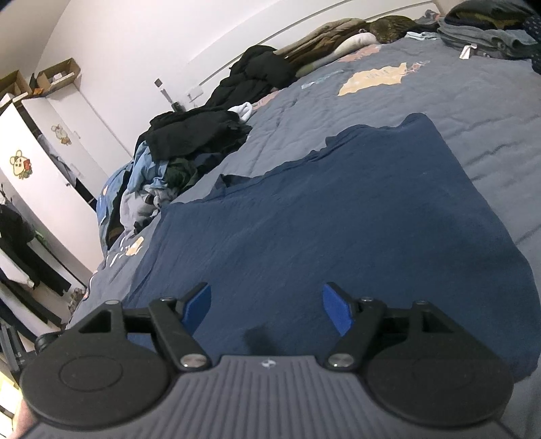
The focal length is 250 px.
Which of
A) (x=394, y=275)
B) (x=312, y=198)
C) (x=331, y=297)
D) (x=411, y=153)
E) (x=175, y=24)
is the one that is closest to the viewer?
(x=331, y=297)

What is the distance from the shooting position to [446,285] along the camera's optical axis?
4.86 inches

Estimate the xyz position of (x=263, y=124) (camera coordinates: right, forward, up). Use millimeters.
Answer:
(-11, 715, 312)

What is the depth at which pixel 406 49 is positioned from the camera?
60.2 centimetres

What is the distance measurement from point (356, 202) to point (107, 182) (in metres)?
1.231

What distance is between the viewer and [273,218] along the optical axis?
0.279 m

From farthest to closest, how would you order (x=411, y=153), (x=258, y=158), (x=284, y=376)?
(x=258, y=158)
(x=411, y=153)
(x=284, y=376)

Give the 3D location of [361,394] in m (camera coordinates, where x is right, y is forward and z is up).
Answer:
(0.021, 0.044, -0.037)

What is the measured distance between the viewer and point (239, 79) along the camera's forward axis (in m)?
1.217

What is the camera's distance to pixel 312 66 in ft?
3.473

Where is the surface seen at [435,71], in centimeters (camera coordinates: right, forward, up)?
(35.4, 36.3, 32.9)

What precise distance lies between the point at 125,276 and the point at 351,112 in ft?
1.876

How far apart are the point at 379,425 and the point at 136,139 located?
8.541ft

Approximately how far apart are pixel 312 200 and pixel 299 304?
0.123m

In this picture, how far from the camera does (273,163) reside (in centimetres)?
43.9

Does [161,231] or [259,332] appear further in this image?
[161,231]

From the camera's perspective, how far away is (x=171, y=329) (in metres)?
0.070

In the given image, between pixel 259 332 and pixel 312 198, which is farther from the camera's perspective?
pixel 312 198

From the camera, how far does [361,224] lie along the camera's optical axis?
198 mm

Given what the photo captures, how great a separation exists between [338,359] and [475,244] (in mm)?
140

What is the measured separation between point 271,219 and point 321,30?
1.260 meters

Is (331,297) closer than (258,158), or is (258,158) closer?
(331,297)

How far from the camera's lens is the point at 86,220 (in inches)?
62.25
